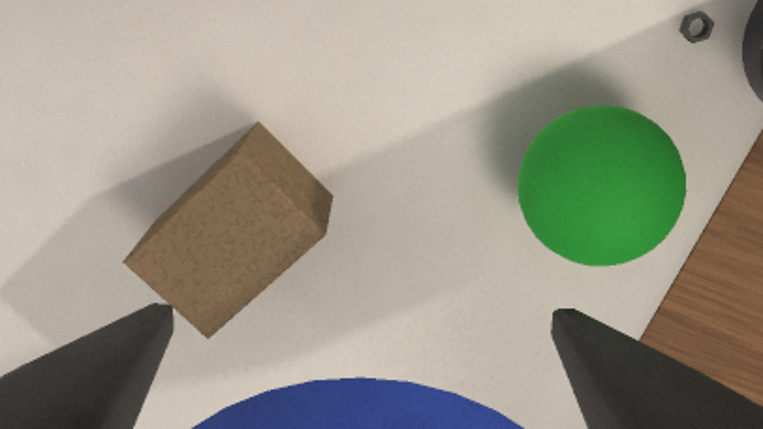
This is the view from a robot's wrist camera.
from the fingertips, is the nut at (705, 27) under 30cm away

Yes.

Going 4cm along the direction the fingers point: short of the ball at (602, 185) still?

Yes.

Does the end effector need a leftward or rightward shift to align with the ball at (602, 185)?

Relative to the gripper, the ball at (602, 185) is on the right.

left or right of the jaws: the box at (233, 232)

In the photo, the box at (233, 232) is found to the left of the gripper.

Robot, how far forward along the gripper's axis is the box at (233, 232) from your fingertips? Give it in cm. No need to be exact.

Looking down the gripper's axis, the fingertips are behind the box at (233, 232) by 11cm.

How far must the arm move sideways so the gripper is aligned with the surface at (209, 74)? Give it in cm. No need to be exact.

Lining my fingers up with the surface at (209, 74) takes a sideways move of 6cm left.

